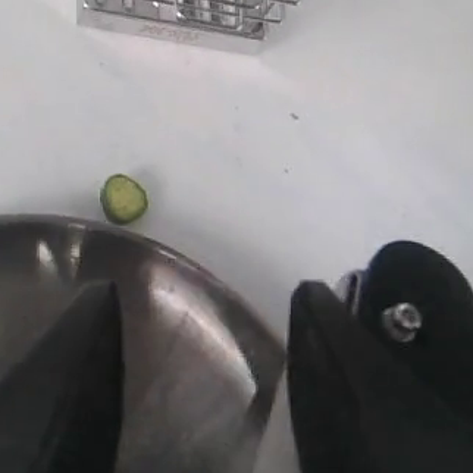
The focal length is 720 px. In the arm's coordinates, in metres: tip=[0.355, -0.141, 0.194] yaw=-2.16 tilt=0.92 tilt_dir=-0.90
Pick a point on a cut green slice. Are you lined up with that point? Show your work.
Cut green slice: at (125, 197)
Where the gripper would land if lowered straight down: (15, 447)
Offset right in the image ≈ 0.033 m
Offset up in the image ≈ 0.100 m
Image right, in the arm's axes = (cos(yaw), sin(yaw)) = (cos(-2.16), sin(-2.16)) = (-0.556, -0.831)
Image up, in the arm's axes = (-sin(yaw), cos(yaw)) = (0.831, -0.556)
Move = offset right × image right + offset up × image up = 0.033 × (-0.556, -0.831) + 0.100 × (0.831, -0.556) = (0.065, -0.083) m
Goal = tip + move = (0.355, -0.141) + (0.065, -0.083) = (0.420, -0.224) m
Distance to move = √(0.065² + (-0.083)²) = 0.105 m
Lined up (within 0.02 m)? 0.105 ≥ 0.02, so no
